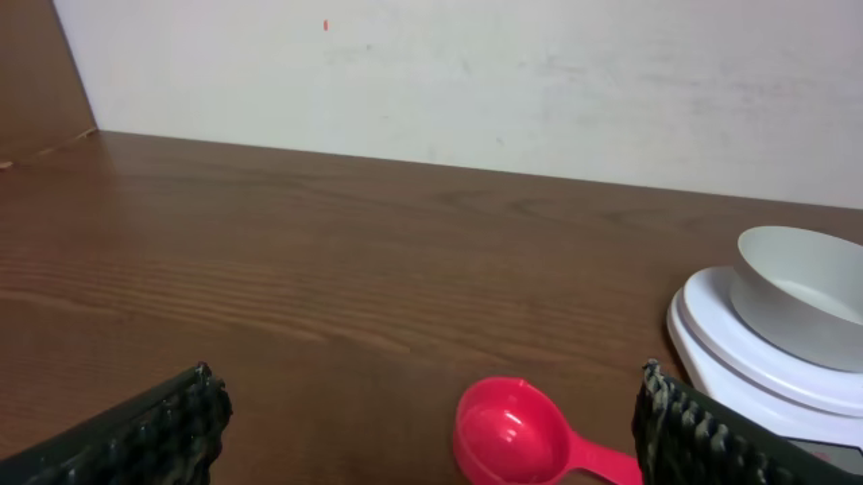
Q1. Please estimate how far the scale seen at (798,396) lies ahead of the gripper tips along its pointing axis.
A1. 125 mm

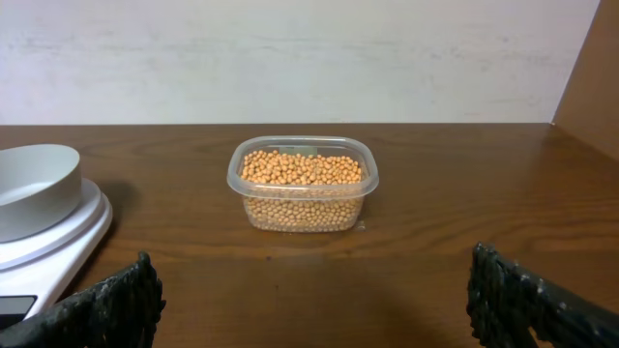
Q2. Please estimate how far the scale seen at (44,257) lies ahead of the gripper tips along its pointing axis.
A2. 146 mm

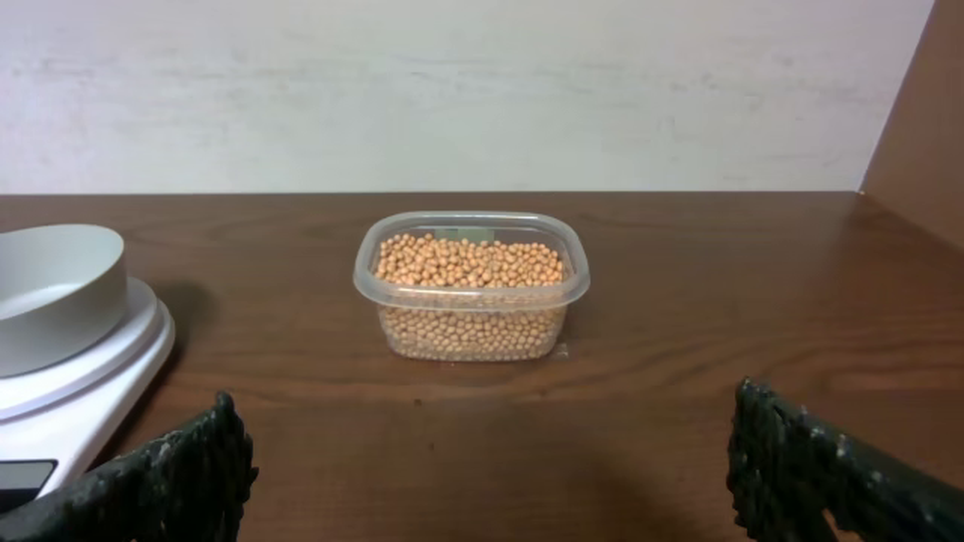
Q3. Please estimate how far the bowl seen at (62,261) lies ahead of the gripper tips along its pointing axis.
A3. 223 mm

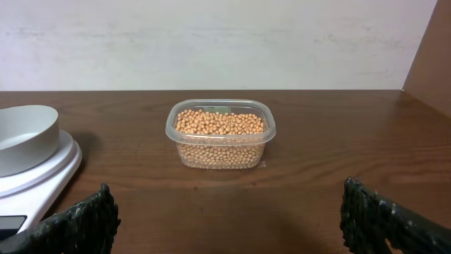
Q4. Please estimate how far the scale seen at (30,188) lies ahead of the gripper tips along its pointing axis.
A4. 146 mm

